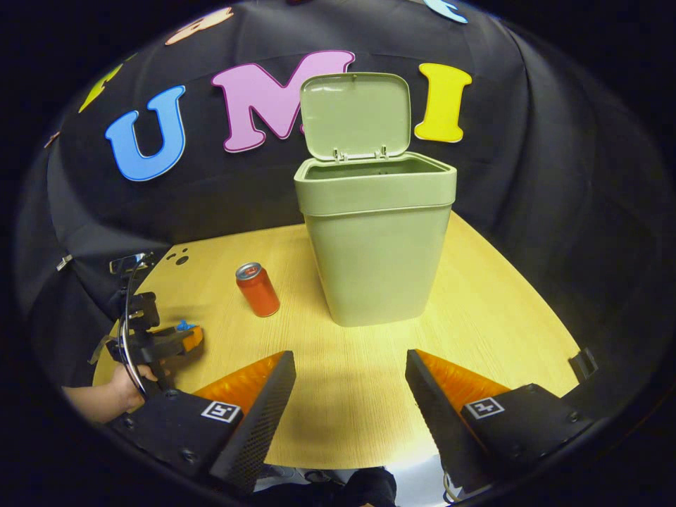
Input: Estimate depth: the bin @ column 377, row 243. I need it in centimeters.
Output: roughly 27 cm
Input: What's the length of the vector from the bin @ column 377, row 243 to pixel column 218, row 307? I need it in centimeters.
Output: roughly 41 cm
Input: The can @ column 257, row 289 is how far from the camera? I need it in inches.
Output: roughly 15 in
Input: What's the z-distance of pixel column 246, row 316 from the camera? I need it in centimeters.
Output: roughly 43 cm
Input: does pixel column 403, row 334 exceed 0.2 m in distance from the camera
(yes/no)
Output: yes
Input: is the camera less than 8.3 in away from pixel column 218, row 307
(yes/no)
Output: no
